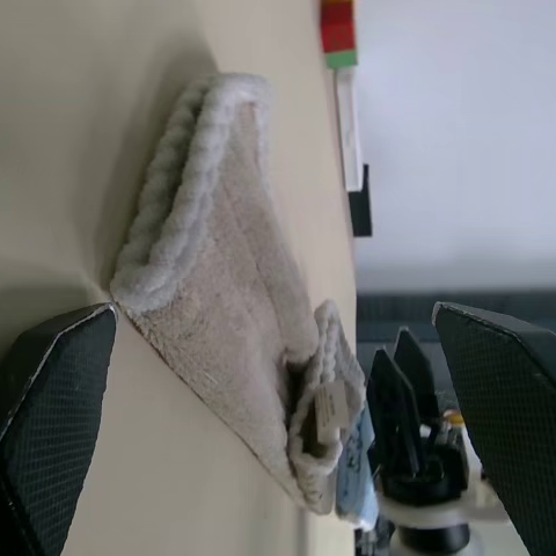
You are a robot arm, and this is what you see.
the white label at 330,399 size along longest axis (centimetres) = 3.0
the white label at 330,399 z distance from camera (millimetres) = 241
